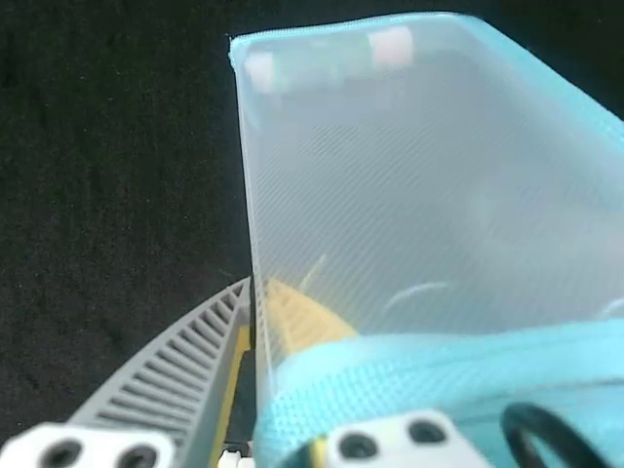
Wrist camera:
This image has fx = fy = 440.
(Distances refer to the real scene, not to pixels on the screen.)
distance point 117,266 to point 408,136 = 169 millimetres
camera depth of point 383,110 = 201 millimetres
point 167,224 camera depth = 240 millimetres
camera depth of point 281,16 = 214 millimetres
